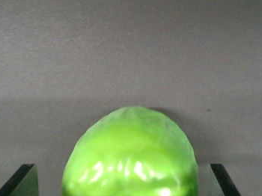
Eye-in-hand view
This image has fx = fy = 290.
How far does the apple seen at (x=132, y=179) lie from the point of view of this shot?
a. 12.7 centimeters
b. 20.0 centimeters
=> a
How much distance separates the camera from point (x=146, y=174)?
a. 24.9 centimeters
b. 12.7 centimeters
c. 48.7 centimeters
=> b
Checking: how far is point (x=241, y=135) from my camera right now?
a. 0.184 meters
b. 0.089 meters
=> a
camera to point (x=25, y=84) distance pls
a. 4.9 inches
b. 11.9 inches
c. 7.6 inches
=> c
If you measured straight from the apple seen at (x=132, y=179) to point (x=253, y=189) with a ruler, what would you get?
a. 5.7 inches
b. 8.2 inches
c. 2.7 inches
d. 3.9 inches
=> d
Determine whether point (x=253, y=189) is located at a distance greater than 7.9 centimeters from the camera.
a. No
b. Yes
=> b
